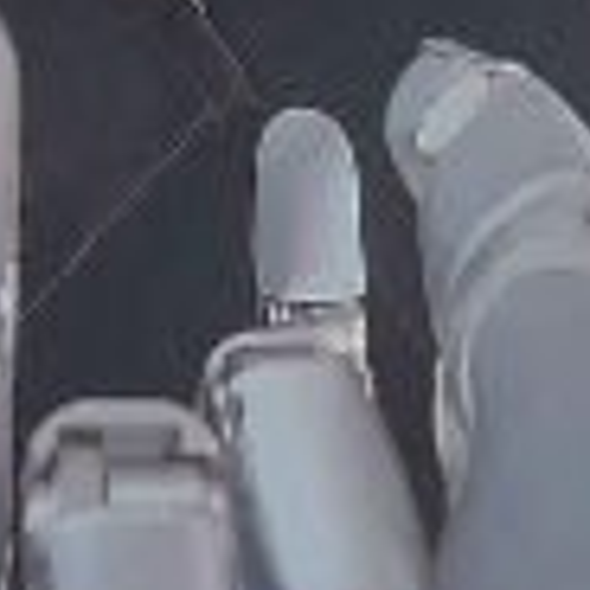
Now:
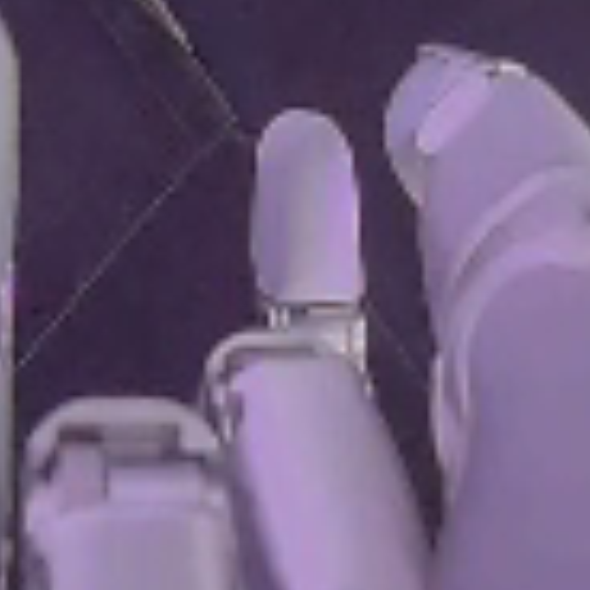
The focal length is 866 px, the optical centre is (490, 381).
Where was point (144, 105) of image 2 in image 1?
[156, 64]
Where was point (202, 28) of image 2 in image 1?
out of view
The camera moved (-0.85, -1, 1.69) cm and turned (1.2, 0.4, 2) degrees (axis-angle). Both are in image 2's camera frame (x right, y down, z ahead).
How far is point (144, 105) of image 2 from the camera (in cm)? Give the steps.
In image 1: (156, 64)
Lens distortion: too large to triangulate
Depth: about 94.7 cm
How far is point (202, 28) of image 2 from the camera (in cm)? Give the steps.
In image 1: out of view, so can't triangulate
Depth: about 102.5 cm
